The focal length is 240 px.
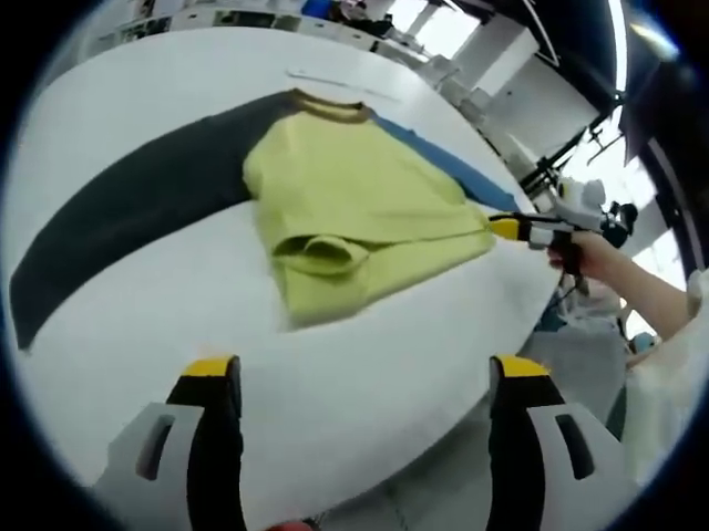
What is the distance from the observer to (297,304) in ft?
0.487

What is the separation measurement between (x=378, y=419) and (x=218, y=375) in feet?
0.389

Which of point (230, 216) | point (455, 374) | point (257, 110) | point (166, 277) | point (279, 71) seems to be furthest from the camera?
point (279, 71)

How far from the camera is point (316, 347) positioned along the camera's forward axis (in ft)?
0.488

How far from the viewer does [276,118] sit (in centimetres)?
23.3

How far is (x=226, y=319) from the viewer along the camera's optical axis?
0.129 metres

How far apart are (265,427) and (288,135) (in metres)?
0.271

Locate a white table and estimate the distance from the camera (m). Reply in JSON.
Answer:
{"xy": [366, 343], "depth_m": 0.167}

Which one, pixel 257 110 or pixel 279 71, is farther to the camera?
pixel 279 71

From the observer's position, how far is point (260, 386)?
120mm

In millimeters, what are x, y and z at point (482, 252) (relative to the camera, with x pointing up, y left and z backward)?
(11, -166, -302)

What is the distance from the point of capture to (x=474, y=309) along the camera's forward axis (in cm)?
24.1

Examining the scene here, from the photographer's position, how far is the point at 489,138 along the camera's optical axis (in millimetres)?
3939

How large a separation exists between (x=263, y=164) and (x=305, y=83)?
26.9 centimetres

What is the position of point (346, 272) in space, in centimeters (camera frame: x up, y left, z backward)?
(-0.8, 1.3, -16.2)

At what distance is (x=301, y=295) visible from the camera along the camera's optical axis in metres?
0.150

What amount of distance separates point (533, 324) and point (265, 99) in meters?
0.524

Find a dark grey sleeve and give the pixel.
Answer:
[122,210]

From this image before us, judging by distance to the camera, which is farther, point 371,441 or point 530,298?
point 530,298
